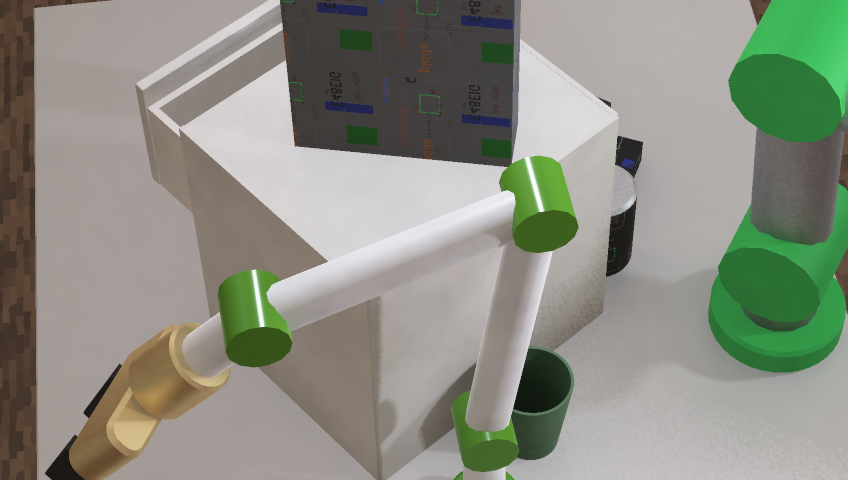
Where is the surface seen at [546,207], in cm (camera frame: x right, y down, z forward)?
(9.7, -2.6, 163.8)

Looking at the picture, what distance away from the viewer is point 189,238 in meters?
2.254

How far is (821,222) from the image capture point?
6.547ft

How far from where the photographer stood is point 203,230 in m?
2.045

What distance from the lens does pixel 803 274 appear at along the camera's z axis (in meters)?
2.003

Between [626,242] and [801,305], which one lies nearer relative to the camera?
[801,305]

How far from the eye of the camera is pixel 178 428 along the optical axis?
2100mm

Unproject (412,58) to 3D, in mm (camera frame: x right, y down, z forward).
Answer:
(-10, -158, 1811)

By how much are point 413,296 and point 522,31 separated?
0.654 meters

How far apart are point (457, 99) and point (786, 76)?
0.949ft

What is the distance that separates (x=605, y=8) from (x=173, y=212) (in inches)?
22.73

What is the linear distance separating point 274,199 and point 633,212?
441 millimetres

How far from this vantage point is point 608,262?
7.173 feet

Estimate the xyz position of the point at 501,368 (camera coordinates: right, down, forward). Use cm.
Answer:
(6.8, 11.2, 181.0)

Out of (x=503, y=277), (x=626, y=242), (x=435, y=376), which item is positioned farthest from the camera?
(x=626, y=242)

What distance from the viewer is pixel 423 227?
5.451 ft

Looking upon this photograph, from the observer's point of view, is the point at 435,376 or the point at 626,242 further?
the point at 626,242

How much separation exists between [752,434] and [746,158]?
1.203ft

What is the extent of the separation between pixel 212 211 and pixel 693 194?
0.575m

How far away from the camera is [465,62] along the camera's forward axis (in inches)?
71.06

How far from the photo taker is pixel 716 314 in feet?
7.006

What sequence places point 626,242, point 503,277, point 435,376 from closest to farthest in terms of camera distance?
point 503,277, point 435,376, point 626,242

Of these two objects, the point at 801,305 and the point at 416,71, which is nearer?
the point at 416,71
